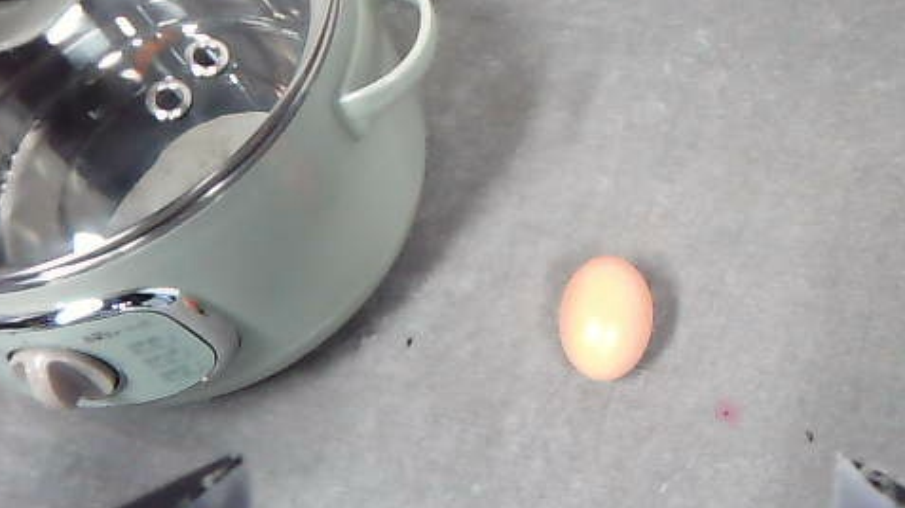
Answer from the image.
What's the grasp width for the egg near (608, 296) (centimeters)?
4.2 centimeters.
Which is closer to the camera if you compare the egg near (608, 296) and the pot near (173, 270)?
The pot.
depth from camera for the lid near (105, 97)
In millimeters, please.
453 millimeters.
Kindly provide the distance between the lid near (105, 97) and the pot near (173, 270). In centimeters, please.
18.9 centimeters.
